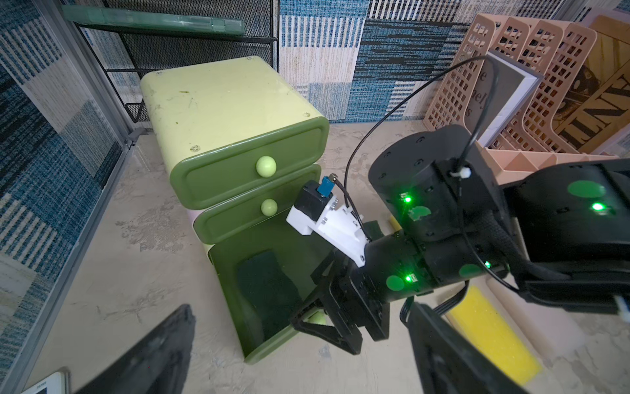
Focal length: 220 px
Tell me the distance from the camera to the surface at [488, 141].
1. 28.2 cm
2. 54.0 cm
2
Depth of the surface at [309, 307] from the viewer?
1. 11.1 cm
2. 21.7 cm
2
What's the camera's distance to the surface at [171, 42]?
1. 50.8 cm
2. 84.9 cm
1
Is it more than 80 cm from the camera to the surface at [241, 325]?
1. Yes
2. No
2
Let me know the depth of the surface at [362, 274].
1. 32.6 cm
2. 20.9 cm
2
